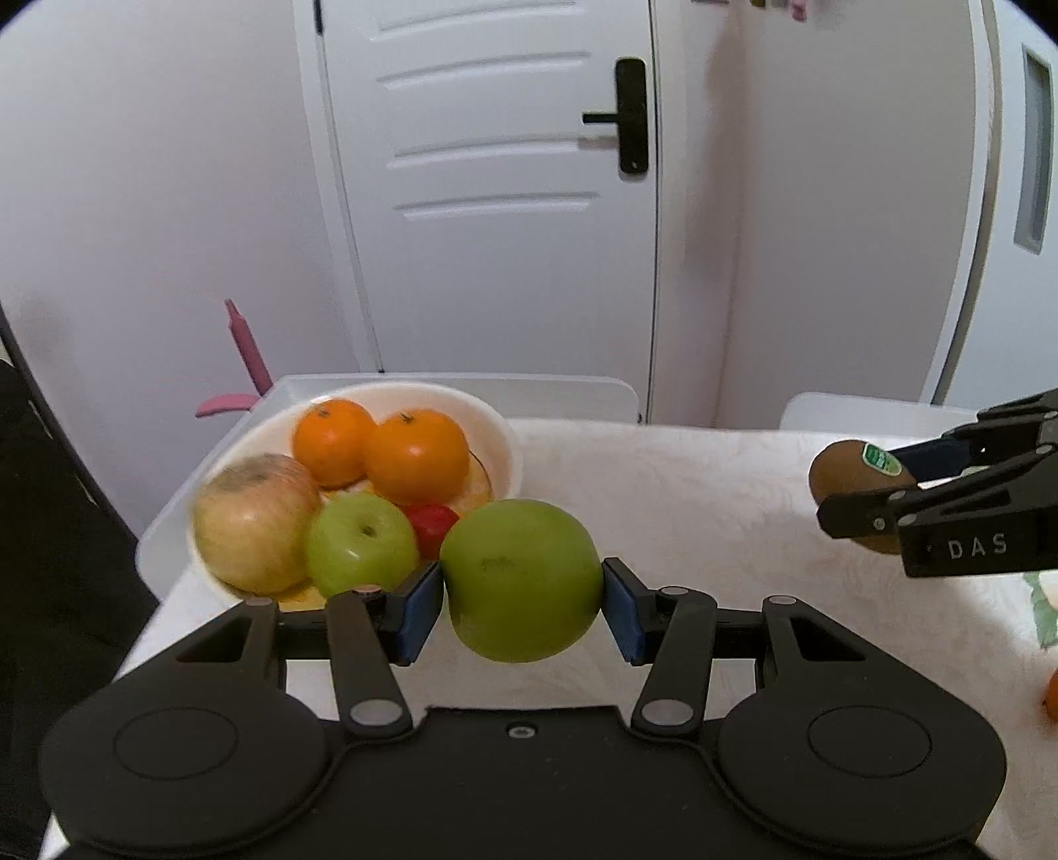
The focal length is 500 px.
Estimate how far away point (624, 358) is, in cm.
125.2
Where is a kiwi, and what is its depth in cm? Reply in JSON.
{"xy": [850, 464], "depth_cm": 17.3}
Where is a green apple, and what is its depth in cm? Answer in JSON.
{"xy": [523, 574], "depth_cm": 12.8}
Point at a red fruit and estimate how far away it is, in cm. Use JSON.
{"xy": [431, 520], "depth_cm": 24.2}
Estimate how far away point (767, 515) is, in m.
0.27
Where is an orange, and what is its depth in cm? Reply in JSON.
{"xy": [416, 452], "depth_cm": 26.0}
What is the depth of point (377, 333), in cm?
131.5
